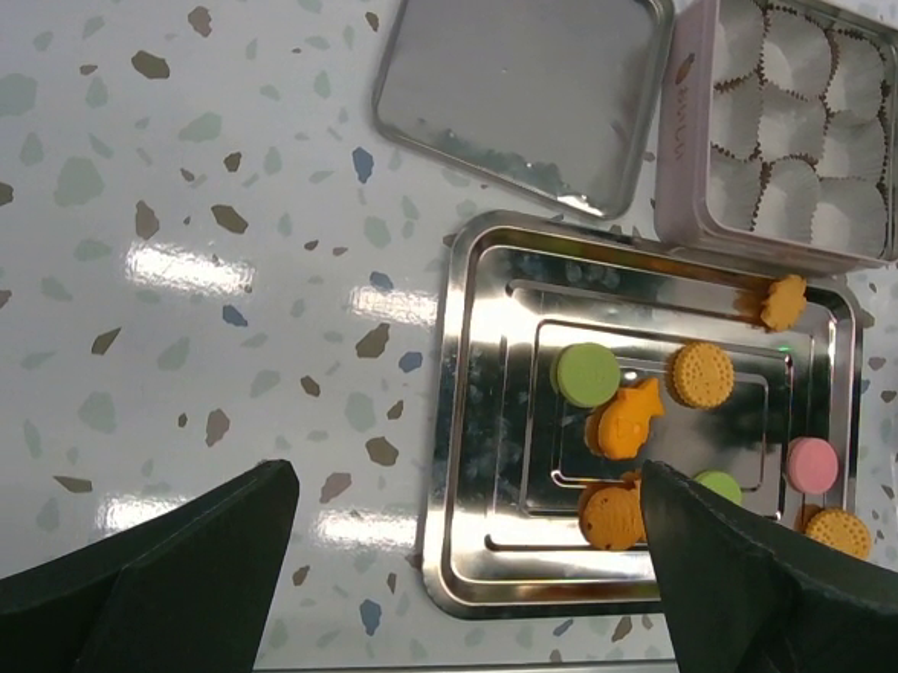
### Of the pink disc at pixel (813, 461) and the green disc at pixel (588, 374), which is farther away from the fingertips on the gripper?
pink disc

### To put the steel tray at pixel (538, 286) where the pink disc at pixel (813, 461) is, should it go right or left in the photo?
right

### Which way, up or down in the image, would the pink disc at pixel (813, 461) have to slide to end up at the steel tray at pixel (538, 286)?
up

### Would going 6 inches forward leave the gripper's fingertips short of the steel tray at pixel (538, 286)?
yes

